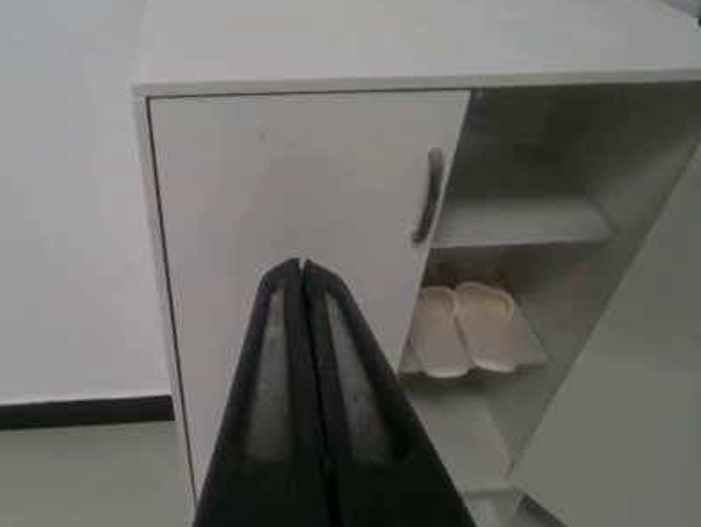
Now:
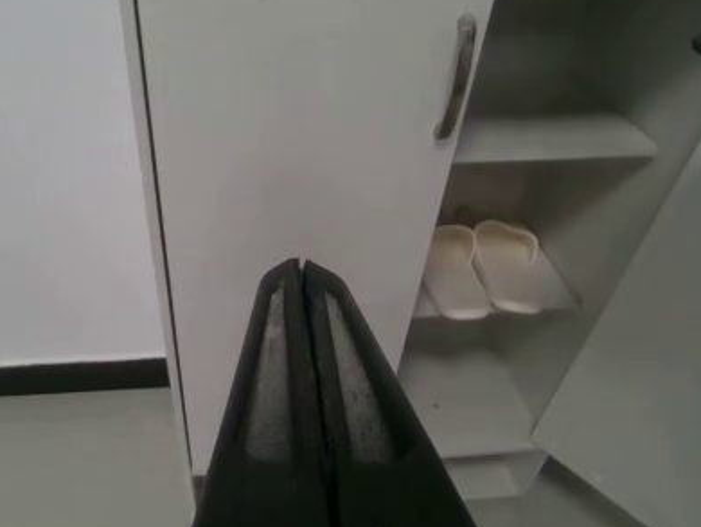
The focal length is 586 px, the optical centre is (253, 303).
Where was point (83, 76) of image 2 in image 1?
[99, 155]
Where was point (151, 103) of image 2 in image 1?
[165, 223]
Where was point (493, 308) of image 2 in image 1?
[472, 365]
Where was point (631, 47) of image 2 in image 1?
[594, 138]
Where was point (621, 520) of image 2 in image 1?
out of view
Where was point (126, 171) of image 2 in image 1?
[137, 235]
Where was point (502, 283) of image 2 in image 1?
[480, 342]
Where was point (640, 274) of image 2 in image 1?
[600, 343]
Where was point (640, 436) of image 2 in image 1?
[604, 483]
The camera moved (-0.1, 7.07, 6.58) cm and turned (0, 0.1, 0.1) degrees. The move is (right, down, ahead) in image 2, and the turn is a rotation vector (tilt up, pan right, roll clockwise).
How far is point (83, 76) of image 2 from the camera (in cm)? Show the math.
In image 1: (99, 155)
Lens distortion: small
Without the rotation = (99, 155) rotated by (0, -0.1, -0.1) degrees = (98, 155)
Disparity in y = 155 − 76 = 79 px
Pixels from centre = 155 − 303 = -148 px
Depth = (focal length × move down − pixels from centre × move ahead) ÷ disparity = (586 × 7.07 − (-148) × 6.58) ÷ 79 = (4143.02 − (-973.84)) ÷ 79 = 5116.86 ÷ 79 = 64.8 cm
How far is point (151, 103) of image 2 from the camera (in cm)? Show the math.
In image 1: (165, 223)
Lens distortion: small
Without the rotation = (165, 223) rotated by (0, -0.1, -0.1) degrees = (164, 223)
Disparity in y = 223 − 103 = 120 px
Pixels from centre = 223 − 303 = -80 px
Depth = (focal length × move down − pixels from centre × move ahead) ÷ disparity = (586 × 7.07 − (-80) × 6.58) ÷ 120 = (4143.02 − (-526.4)) ÷ 120 = 4669.42 ÷ 120 = 38.9 cm
